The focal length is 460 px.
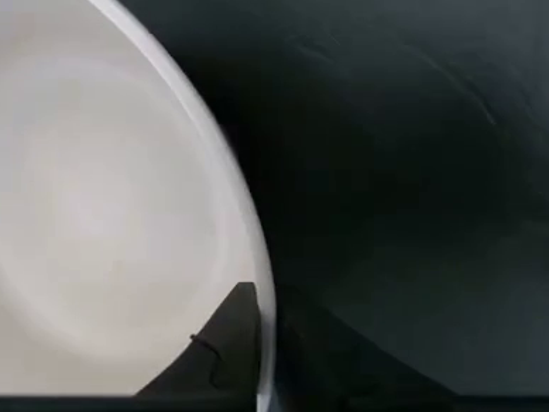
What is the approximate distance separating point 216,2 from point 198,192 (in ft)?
0.23

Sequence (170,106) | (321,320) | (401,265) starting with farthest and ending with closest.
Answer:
(401,265) → (170,106) → (321,320)

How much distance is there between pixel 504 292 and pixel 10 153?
0.17 meters

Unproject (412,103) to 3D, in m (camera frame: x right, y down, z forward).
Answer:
(0.041, -0.031, 0.145)

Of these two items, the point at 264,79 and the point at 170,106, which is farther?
the point at 264,79

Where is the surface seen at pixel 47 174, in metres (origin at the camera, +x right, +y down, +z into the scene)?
(-0.083, -0.012, 0.157)

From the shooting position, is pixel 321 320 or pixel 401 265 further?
pixel 401 265

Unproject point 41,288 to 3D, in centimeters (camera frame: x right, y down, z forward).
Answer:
(-9.0, 3.2, 16.5)

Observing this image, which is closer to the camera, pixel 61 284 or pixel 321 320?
pixel 321 320

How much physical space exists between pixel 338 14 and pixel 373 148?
0.04m

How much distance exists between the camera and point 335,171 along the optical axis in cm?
15.8

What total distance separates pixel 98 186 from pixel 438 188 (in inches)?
4.41

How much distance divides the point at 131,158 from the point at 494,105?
110 mm

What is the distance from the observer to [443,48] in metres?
0.14

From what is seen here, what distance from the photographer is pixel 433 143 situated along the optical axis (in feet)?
0.48

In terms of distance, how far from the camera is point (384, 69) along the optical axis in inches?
5.74

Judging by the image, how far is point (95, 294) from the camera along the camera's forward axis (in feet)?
0.54

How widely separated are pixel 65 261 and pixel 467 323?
5.61 inches

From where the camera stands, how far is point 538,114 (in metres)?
0.14

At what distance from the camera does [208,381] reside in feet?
0.19

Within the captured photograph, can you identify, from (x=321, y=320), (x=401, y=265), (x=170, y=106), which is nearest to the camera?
(x=321, y=320)

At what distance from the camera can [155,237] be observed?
153mm

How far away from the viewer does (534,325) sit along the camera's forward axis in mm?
147
